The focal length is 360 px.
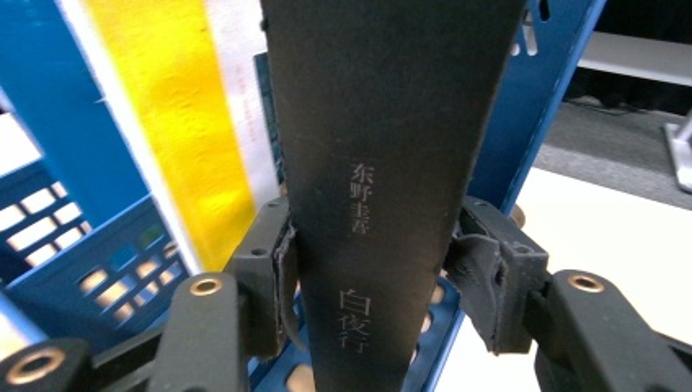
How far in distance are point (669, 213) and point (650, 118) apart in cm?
189.2

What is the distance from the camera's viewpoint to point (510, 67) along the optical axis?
8.66 inches

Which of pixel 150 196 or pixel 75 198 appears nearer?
pixel 150 196

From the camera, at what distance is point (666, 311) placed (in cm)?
24.0

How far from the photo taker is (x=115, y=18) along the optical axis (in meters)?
0.112

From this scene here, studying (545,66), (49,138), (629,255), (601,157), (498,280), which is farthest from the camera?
(601,157)

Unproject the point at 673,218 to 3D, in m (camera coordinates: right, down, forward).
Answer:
(0.283, 0.019, 0.304)

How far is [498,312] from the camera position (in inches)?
2.89

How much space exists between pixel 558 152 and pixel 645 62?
452 millimetres

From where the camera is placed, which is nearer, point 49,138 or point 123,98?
point 123,98

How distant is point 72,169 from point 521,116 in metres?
0.272

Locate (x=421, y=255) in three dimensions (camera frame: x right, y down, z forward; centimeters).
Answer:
(1.6, 1.2, 7.4)

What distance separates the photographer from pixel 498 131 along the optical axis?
0.793 ft

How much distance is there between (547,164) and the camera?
1.441m

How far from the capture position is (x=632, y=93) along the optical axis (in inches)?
67.46

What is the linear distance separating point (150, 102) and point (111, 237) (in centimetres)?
8.6

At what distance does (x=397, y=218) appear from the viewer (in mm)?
69

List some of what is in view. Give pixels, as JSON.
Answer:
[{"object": "upright black book", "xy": [384, 164]}]
